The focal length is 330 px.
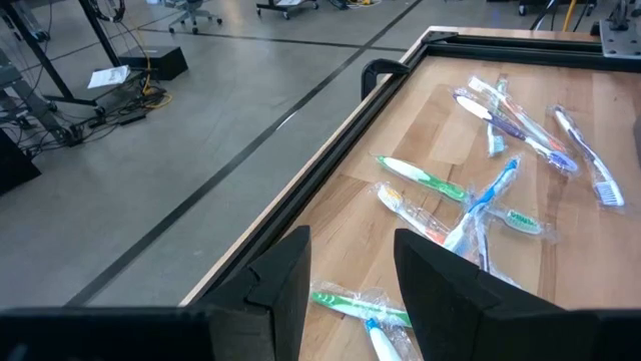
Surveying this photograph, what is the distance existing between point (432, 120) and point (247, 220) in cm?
121.6

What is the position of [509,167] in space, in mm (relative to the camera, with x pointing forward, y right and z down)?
(358, 207, -17)

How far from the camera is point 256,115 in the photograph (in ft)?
7.46

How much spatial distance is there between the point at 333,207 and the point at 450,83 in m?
0.34

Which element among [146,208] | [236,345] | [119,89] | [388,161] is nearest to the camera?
[236,345]

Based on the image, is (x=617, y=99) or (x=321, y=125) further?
(x=321, y=125)

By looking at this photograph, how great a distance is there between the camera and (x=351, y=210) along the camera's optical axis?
1.160 feet

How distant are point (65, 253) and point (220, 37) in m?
2.91

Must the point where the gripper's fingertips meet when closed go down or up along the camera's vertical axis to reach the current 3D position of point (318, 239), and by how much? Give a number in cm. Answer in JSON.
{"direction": "down", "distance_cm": 3.7}

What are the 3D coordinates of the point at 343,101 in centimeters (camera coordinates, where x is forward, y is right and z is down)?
(227.5, 13.8, -57.3)

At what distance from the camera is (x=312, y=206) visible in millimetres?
365

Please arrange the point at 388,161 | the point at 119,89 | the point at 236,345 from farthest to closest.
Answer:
1. the point at 119,89
2. the point at 388,161
3. the point at 236,345

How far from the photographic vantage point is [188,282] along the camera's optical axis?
131.7cm

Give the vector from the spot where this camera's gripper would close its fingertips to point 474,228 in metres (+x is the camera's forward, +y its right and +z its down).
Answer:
(0.176, 0.123, 0.020)

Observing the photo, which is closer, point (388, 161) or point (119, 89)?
point (388, 161)

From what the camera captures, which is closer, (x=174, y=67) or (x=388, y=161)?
(x=388, y=161)

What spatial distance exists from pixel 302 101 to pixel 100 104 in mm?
1655

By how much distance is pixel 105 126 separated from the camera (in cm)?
242.1

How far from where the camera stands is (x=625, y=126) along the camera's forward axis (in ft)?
1.33

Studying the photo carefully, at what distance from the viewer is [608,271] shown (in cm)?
26.7

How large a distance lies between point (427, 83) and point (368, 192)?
0.935 ft

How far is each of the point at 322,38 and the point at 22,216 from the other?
2.76 meters

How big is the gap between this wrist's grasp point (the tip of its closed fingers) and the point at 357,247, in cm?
21.1

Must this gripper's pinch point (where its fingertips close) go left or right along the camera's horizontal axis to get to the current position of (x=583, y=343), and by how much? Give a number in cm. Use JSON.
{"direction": "right", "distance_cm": 2.1}

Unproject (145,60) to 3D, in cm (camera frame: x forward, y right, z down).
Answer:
(275.4, -152.2, -105.2)

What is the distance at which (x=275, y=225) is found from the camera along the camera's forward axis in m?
0.33

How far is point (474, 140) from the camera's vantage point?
0.42 meters
